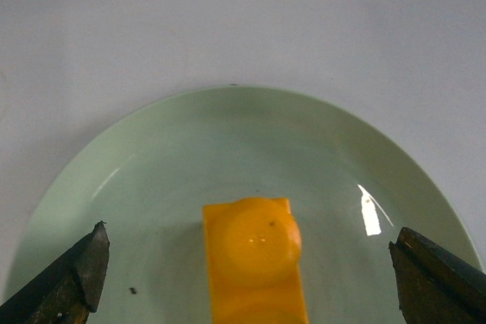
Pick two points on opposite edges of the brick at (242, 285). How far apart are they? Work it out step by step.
Real size ≈ 2.9 cm
Edges: (208, 289), (300, 280)
Size in pixels = √((300 - 208)² + (289 - 280)²) = 92 px
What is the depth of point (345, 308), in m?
0.140
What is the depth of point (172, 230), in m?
0.151
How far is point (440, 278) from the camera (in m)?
0.081
